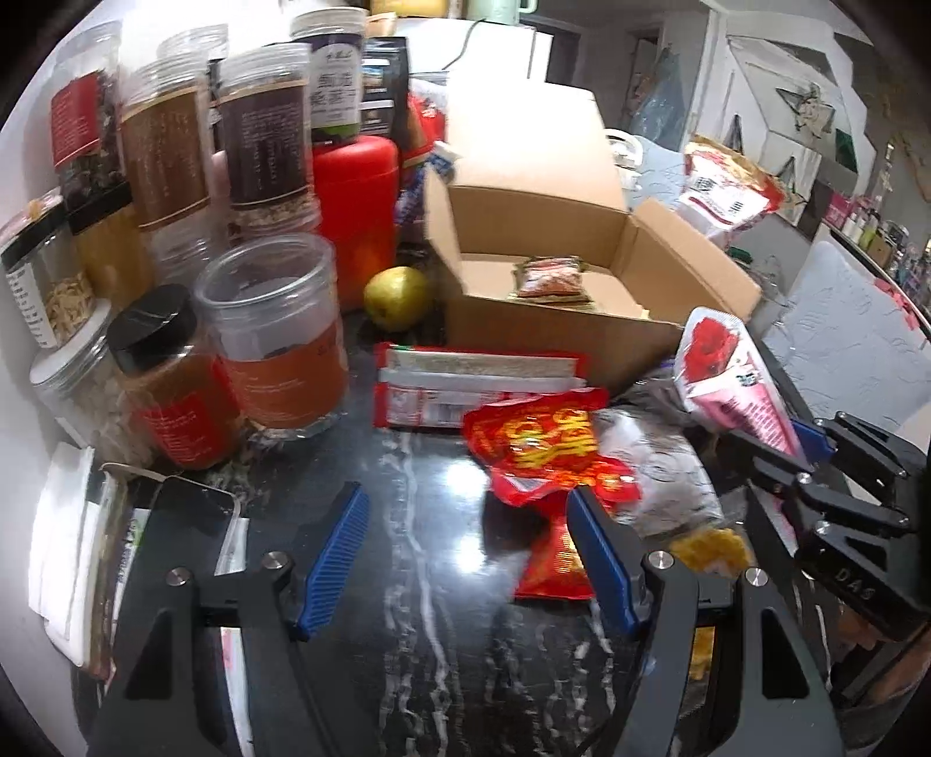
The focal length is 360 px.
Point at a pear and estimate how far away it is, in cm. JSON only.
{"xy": [396, 297], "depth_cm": 26.6}
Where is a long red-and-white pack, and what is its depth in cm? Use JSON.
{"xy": [478, 385], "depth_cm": 22.1}
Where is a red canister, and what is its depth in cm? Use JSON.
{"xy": [355, 198], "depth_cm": 23.6}
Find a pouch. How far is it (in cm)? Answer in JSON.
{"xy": [734, 379], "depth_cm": 13.3}
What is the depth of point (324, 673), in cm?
12.8
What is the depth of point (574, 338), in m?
0.21
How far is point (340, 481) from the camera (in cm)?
20.5
